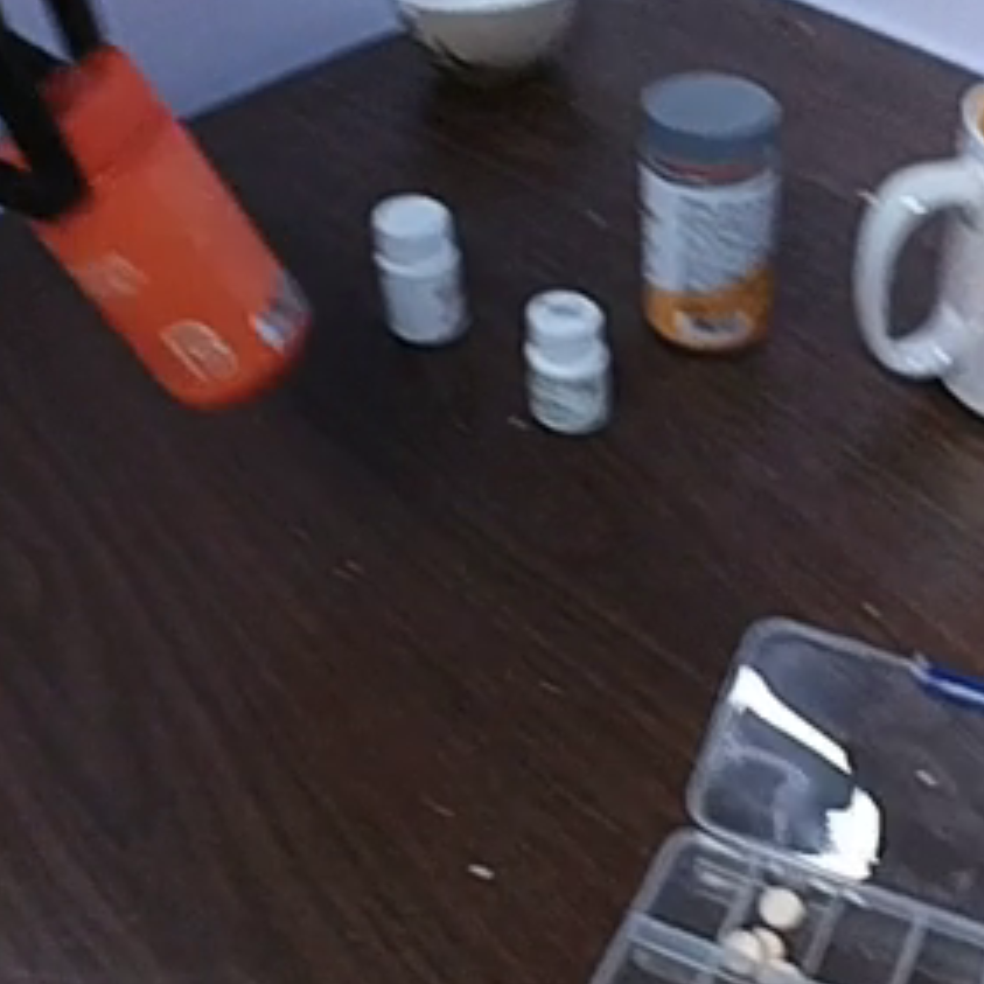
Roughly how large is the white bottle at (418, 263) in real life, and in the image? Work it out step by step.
Actual size: about 6.5 cm
Endpoints: (409, 198), (430, 344)
Size in the image = sqrt((430 - 409)^2 + (344 - 198)^2) = 148 px
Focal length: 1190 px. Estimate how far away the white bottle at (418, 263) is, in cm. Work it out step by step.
Depth = focal length * actual size / size in the image = 1190 * 6.5 / 148 = 52.3 cm
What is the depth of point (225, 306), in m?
0.341
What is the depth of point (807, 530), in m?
0.428
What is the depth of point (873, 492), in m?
0.439
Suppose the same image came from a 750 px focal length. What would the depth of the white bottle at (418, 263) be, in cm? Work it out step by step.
Depth = focal length * actual size / size in the image = 750 * 6.5 / 148 = 32.9 cm
